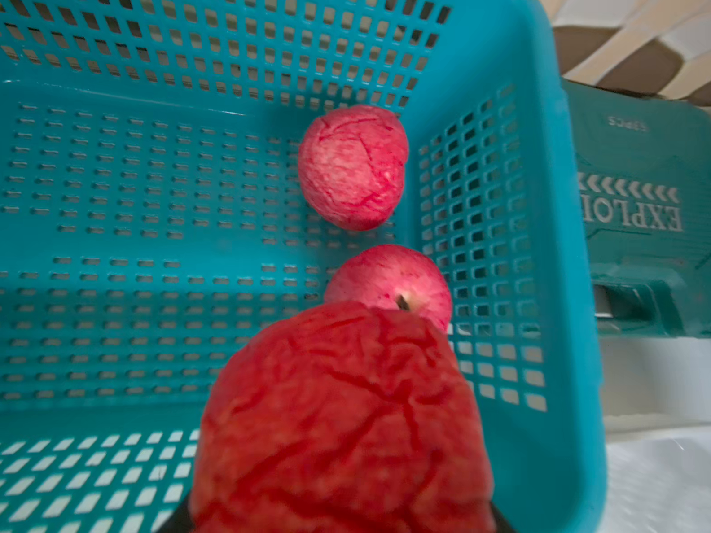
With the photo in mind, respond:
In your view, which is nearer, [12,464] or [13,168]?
[12,464]

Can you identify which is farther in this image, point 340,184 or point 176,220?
point 176,220

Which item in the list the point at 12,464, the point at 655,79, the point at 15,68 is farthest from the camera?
the point at 655,79

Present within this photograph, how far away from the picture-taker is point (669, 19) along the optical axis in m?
0.225

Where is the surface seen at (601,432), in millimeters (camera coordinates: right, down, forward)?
(105, 67, 137)

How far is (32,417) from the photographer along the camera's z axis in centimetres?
15.7

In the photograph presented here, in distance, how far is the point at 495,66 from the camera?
7.08 inches

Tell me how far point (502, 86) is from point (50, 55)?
266 millimetres

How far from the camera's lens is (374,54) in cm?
18.9

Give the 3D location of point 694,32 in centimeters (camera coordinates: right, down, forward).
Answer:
(25.0, -16.3, 23.7)

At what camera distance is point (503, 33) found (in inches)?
6.79

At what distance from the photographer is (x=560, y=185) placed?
15.2 cm

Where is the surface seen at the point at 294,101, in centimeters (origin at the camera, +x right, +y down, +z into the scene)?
(-4.4, -10.9, 20.9)

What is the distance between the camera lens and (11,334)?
15.9cm

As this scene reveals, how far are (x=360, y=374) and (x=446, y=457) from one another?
0.074 feet

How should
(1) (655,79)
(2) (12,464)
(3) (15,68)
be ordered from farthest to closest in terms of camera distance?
(1) (655,79), (3) (15,68), (2) (12,464)

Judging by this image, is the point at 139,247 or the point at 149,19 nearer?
the point at 149,19

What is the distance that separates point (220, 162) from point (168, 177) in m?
0.035

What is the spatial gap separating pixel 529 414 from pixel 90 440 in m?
0.228

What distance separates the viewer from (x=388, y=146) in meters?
0.163

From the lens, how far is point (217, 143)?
20.6cm

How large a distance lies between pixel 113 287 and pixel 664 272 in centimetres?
38.5

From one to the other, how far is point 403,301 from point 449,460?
9.4 cm
